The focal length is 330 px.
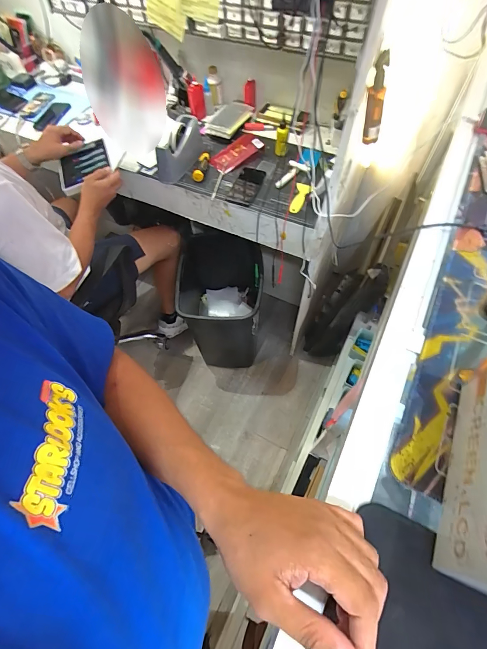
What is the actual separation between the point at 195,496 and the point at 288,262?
1.430 m

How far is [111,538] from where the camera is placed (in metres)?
0.217

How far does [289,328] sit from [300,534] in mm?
1319

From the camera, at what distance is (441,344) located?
37.6 centimetres

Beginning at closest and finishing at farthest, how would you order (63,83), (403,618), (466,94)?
(403,618) < (466,94) < (63,83)

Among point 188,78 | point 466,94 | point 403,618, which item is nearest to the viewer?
point 403,618

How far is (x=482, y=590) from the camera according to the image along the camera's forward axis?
0.879 ft

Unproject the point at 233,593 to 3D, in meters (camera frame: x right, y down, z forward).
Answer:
(-0.033, 0.910, 1.108)

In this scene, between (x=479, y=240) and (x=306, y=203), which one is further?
(x=306, y=203)

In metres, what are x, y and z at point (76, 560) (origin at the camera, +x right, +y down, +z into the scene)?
(-0.095, 0.134, 0.186)

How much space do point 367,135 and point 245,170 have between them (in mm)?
380

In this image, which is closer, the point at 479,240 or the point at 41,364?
the point at 41,364

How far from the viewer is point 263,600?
228 millimetres

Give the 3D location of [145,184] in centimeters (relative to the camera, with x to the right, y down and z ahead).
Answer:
(-30.7, -43.6, 102.2)

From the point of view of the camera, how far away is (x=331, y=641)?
21.4cm

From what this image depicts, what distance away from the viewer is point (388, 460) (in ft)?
1.056

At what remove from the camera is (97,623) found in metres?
0.195

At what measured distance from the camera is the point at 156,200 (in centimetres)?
104.5

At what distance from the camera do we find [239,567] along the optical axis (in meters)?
0.245

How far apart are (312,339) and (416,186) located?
2.213ft

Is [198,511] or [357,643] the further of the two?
[198,511]

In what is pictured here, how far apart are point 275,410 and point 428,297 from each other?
1.061 m

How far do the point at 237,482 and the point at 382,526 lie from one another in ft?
0.438
